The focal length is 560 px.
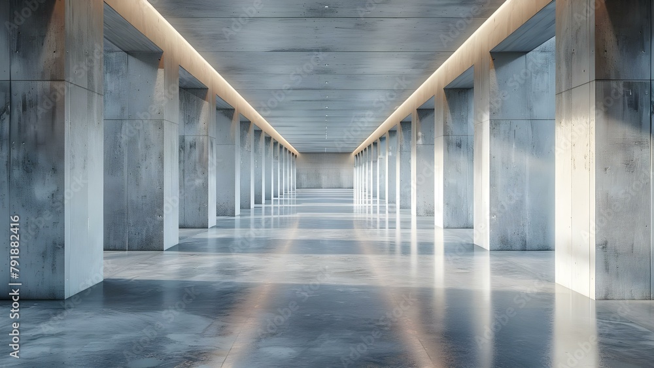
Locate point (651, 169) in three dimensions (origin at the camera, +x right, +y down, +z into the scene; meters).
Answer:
(4.95, -0.22, 8.55)

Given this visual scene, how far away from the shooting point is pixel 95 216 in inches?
384

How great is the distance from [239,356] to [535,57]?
39.5ft

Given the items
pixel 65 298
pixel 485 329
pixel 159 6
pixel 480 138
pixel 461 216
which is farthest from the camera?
pixel 461 216

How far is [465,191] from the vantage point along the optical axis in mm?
20406

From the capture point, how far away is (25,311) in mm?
7629

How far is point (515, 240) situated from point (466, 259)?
8.04 ft

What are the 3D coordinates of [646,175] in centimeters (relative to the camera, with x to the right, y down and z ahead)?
(488, -13, 855)

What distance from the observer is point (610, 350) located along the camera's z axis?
5.84 metres

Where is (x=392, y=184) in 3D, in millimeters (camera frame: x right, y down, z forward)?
(4564, 0, 38875)

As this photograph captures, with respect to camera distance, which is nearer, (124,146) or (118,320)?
(118,320)

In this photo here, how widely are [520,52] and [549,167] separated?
307 centimetres

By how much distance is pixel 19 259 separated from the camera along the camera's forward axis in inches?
332

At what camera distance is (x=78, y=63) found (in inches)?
358

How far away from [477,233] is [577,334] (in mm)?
9057

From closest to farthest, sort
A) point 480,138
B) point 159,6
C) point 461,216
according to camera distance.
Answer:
point 159,6, point 480,138, point 461,216

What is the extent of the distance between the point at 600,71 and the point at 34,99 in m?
8.67

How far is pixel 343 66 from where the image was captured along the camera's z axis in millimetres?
19266

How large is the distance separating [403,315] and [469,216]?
1387cm

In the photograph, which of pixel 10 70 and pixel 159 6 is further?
pixel 159 6

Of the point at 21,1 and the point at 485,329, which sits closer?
the point at 485,329

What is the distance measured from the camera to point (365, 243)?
1542cm

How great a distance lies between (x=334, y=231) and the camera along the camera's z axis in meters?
19.0
